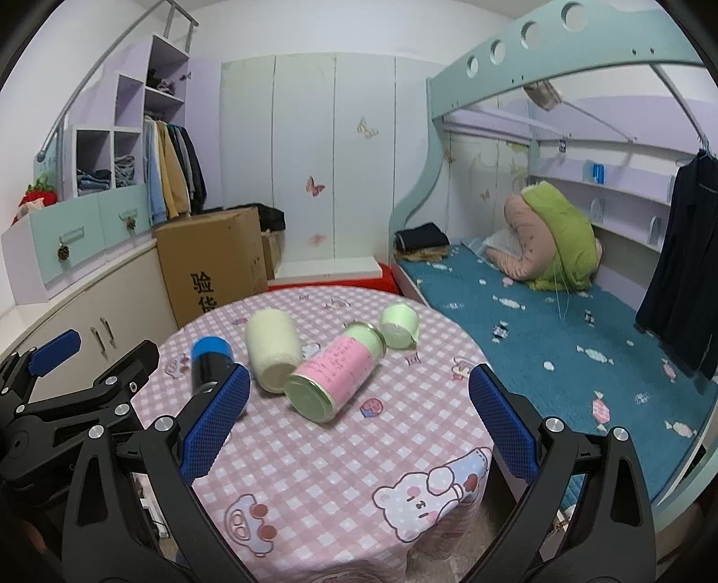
When you look at this photo, can you tell me which of the two, pixel <177, 354> or pixel <273, 181>, is positioned farther away from the camera that took it?

Pixel <273, 181>.

Along the optical axis, what's the offset from pixel <172, 292> to pixel <289, 96> in mm? A rough figure will do.

306 millimeters.

Tell me the distance from the viewpoint to pixel <325, 58>. Answer in mm. A rough figure will do.

1320 millimeters.

From where this photo was taken, how far away is pixel <373, 327> in mm? A rough figure will do.

364 millimeters.

Pixel <472, 301> is how far from the camera in mm? A rough figure will do.

1171 millimeters.

